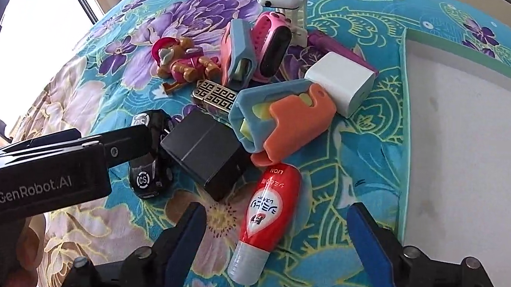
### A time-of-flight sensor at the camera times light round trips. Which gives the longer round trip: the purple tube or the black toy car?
the purple tube

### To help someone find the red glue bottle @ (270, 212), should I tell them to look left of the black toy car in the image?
no

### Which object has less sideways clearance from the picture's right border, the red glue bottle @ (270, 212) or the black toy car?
the red glue bottle

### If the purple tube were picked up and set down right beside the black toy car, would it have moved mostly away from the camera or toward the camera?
toward the camera

